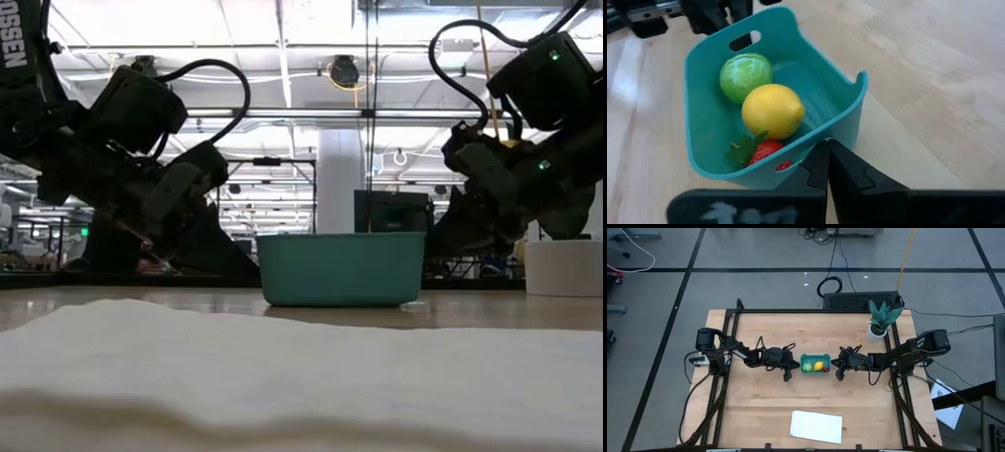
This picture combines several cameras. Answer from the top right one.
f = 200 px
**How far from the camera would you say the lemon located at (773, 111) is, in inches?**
5.6 inches.

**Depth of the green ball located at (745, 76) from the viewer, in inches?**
6.8 inches.

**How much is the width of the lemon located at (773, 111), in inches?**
1.8 inches.

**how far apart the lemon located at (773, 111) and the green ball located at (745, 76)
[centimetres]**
5.2 centimetres.

